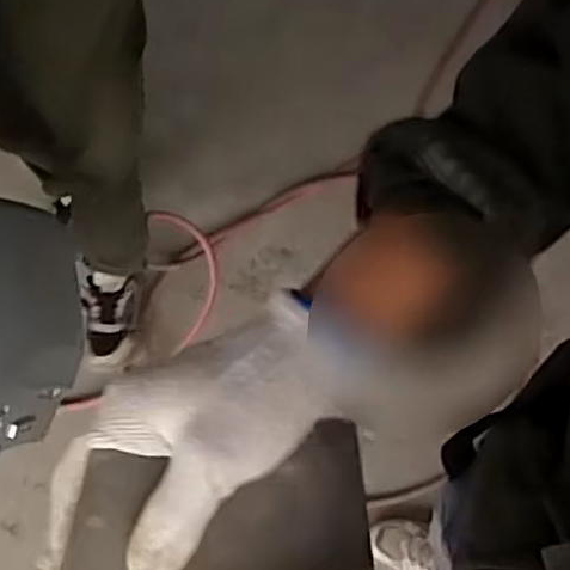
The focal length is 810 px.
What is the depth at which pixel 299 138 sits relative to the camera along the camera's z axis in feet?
6.717

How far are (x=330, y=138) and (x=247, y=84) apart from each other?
0.263 metres

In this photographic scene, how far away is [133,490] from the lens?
0.332 meters

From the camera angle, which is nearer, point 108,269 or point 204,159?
point 108,269

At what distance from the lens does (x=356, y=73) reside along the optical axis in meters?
2.016

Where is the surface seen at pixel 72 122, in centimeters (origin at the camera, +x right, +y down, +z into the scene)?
(-31.2, -23.8, 120.1)

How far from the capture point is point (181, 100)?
1877 mm

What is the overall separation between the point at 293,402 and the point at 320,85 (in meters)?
1.764

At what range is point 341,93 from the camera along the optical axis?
6.626 ft

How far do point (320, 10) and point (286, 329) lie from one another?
1.682m

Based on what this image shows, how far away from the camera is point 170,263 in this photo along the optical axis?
161.9 centimetres

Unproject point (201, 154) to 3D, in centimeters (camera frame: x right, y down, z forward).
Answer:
(-18.0, -27.9, 175.5)

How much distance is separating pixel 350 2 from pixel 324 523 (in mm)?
1713

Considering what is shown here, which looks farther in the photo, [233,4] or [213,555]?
[233,4]

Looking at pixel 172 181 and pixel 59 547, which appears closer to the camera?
pixel 59 547

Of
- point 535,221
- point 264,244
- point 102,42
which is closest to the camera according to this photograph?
point 535,221

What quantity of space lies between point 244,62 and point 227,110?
0.385 feet

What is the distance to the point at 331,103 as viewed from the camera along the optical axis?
2033 mm

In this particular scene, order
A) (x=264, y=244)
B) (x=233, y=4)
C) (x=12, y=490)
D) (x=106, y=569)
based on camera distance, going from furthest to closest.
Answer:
(x=233, y=4) → (x=264, y=244) → (x=12, y=490) → (x=106, y=569)

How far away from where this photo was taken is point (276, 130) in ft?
6.644

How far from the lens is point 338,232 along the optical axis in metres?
1.643

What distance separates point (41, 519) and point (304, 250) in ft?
2.304

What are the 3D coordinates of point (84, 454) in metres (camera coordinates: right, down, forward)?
(-0.084, 0.071, 0.336)
